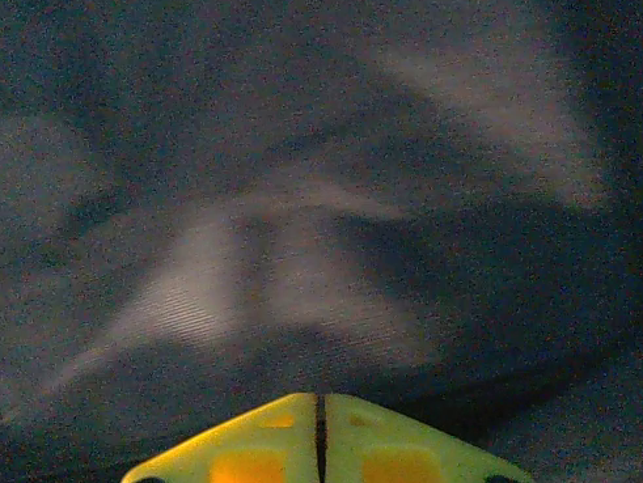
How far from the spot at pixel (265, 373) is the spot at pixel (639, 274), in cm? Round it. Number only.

8

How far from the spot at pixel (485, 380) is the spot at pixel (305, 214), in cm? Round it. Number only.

5

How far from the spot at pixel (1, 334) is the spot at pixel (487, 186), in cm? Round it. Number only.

14

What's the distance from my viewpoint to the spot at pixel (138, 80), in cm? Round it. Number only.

13

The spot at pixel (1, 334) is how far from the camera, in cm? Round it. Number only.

14

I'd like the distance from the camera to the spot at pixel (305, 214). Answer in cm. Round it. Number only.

12

